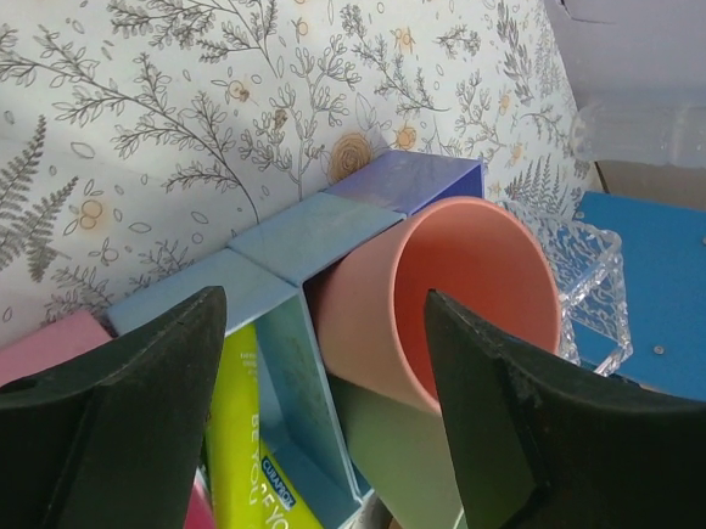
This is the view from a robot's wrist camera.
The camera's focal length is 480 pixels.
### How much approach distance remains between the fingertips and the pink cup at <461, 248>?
Approximately 5.7 cm.

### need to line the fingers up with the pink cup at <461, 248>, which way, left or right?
That's right.

